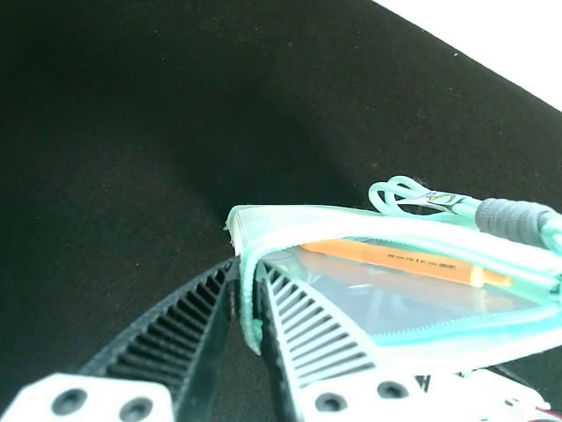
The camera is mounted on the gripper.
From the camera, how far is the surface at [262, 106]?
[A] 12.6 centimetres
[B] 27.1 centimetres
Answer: B
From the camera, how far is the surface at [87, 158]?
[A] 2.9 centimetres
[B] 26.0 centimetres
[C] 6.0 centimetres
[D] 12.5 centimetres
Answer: B
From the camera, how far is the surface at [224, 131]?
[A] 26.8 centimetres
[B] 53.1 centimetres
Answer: A
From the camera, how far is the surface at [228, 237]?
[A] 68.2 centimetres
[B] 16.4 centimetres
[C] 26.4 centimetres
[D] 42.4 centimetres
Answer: C
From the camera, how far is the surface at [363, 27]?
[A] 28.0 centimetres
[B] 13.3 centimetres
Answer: A
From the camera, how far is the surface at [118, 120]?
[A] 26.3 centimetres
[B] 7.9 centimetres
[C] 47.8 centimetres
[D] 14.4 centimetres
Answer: A
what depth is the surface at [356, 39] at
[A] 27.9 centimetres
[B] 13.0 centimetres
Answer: A
